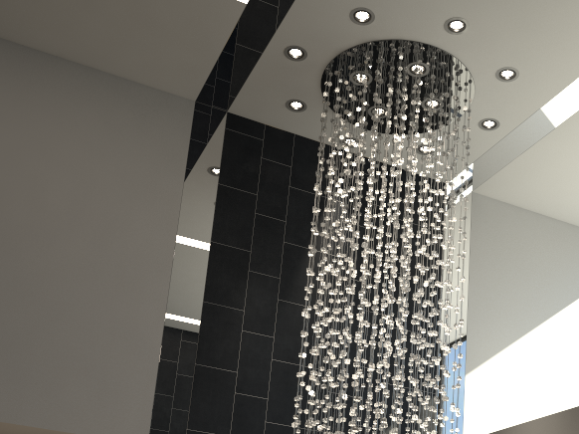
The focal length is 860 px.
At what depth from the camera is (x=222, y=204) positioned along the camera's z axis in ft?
25.6

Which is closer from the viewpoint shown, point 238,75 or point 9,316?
point 9,316

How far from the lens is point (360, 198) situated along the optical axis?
25.6ft

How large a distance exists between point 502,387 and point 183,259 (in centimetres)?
333

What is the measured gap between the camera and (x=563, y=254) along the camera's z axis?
913 centimetres

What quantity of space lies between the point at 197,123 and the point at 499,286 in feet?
11.0

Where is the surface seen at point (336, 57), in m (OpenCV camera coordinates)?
(0.39, -1.25, 7.32)

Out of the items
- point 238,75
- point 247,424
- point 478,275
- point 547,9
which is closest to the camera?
point 547,9

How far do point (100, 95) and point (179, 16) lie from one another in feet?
3.65

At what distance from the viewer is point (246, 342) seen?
24.1 ft

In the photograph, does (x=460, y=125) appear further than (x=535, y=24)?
Yes

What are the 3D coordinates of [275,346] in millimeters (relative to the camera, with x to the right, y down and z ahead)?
(-131, 1120, 7435)

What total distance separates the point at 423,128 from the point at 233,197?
1.84m

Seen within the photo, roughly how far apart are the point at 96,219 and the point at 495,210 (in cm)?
409

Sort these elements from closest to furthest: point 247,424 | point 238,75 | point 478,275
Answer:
point 247,424, point 238,75, point 478,275

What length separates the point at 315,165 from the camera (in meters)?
8.34

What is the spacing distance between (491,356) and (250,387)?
8.41 feet

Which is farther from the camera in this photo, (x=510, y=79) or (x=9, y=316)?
(x=510, y=79)

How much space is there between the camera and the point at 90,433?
656cm

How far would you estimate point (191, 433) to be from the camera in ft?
22.5

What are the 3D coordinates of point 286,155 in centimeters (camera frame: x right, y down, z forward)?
(-2, -54, 826)

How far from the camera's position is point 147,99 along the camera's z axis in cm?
793

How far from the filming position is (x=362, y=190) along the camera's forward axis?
8436mm
